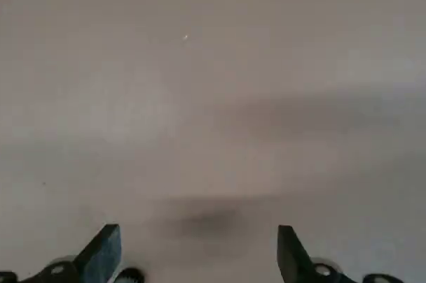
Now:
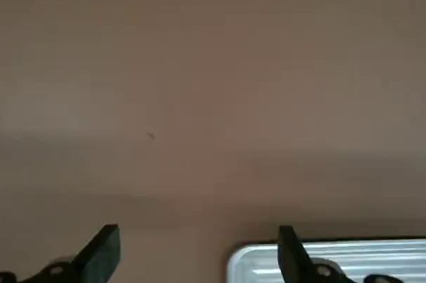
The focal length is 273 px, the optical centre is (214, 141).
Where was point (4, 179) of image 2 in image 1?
[226, 168]
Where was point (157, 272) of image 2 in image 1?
out of view
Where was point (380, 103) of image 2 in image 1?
out of view
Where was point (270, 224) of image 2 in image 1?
out of view
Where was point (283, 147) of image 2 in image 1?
out of view
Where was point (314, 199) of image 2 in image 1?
out of view
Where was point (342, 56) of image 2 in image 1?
out of view
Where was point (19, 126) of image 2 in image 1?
[233, 86]
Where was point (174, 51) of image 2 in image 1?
out of view
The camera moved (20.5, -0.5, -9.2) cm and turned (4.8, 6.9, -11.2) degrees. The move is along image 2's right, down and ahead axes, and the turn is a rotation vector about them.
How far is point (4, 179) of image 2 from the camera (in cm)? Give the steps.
In image 1: (226, 168)
Lens distortion: small
Corrected for the turn = (226, 168) rotated by (-4.8, -6.9, 11.2) degrees = (185, 190)
Shift in x = 185 - 4 = 181 px
Pixels from centre = 185 - 214 = -29 px
Depth = (focal length * move right - pixels from centre * move ahead) / shift = (273 * 20.5 - (-29) * (-9.2)) / 181 = (5596.5 - 266.8) / 181 = 5329.7 / 181 = 29.4 cm
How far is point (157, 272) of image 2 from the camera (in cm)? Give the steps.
In image 1: out of view, so can't triangulate
Estimated depth: about 29.5 cm
